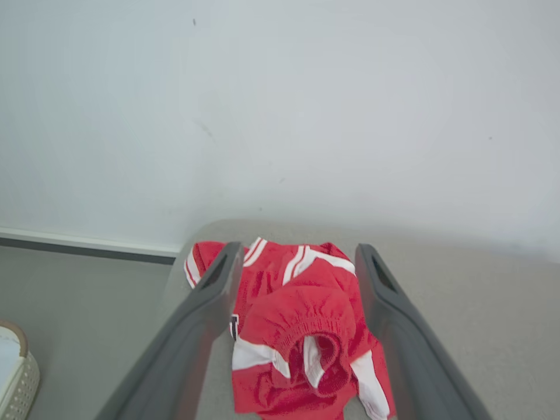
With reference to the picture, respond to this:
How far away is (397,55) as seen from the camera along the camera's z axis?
0.423m

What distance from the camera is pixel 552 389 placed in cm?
35.3

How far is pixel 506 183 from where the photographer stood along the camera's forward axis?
56.2 centimetres

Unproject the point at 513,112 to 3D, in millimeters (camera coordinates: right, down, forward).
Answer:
(396, -168, 463)

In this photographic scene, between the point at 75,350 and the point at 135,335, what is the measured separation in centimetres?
11.4

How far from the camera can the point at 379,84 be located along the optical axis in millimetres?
454

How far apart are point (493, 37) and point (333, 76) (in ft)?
0.768

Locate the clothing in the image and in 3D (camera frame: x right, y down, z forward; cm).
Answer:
(296, 326), at (1.2, 10.4, 24.6)

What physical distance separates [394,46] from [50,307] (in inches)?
33.37

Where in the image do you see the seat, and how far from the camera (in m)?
(514, 326), 0.423 m

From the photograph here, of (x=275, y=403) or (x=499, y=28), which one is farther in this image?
(x=499, y=28)

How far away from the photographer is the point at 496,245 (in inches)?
27.35

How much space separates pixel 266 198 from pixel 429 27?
1.341ft

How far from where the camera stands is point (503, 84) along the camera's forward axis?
0.434 meters

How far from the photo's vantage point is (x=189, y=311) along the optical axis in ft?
0.244

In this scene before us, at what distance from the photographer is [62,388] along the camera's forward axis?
54.0 cm

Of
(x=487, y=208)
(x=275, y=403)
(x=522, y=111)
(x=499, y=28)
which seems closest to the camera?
(x=275, y=403)

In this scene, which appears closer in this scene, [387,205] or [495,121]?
[495,121]

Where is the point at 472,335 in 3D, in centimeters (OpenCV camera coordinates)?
(29.0, 18.9, 39.4)
